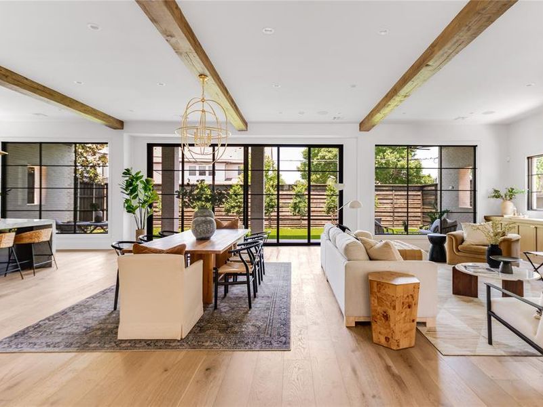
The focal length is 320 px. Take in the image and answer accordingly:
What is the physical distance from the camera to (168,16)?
9.12ft

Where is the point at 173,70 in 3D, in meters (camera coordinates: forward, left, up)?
(4.47, 1.32, 1.81)

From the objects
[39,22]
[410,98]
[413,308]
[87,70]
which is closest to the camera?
[413,308]

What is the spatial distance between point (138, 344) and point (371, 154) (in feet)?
20.1

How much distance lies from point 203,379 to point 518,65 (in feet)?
16.4

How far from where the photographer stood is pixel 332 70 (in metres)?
4.25

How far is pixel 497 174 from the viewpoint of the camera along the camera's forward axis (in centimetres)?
708

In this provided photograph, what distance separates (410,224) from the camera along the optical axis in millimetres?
7597

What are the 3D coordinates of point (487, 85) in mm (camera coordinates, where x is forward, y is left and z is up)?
(4667, -3294, 1799)

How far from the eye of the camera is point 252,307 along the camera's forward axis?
11.6 feet

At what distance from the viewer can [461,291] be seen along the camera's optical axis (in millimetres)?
3851

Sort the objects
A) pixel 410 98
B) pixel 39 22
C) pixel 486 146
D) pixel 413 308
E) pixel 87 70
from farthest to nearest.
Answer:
pixel 486 146
pixel 410 98
pixel 87 70
pixel 39 22
pixel 413 308

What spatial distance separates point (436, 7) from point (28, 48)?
4.45m

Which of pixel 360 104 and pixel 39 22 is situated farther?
pixel 360 104

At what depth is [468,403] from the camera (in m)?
1.80

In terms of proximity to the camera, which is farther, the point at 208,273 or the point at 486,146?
the point at 486,146

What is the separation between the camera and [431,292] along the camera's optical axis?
9.47ft

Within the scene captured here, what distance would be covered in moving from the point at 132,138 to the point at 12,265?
3.75 metres

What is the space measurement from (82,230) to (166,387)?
6.91 metres

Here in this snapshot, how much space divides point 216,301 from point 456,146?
672cm

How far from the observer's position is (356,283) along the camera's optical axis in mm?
2917

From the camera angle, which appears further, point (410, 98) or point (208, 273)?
point (410, 98)

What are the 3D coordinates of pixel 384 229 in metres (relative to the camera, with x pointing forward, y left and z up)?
(7.64, -2.77, -0.64)
